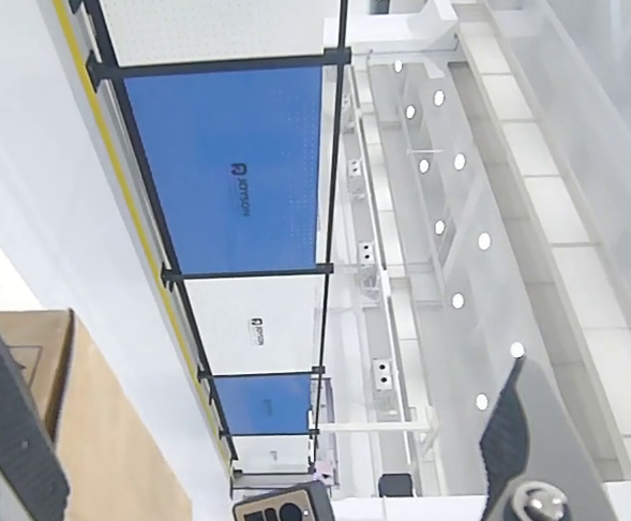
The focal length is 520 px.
- So how far away from us is the spot at pixel (468, 286) in this picture, in feet? Just the number.
= 22.4
- Between the spot at pixel (234, 358) and the spot at pixel (120, 118), what's closest to the camera?
= spot at pixel (120, 118)
- Do you think the spot at pixel (344, 448) or the spot at pixel (42, 408) is closer to the camera?
= spot at pixel (42, 408)
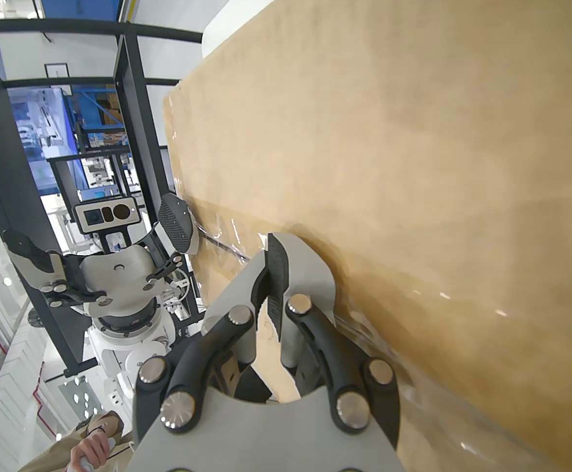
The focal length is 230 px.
- So how far away from us is the spot at pixel (316, 257) in this picture, in feet? Just the number.
= 0.3
- Between the spot at pixel (446, 179) and the spot at pixel (188, 139), what's closest to the camera?
= spot at pixel (446, 179)
- Do you think the spot at pixel (407, 391) or the spot at pixel (16, 194) is closer to the camera?
= spot at pixel (407, 391)
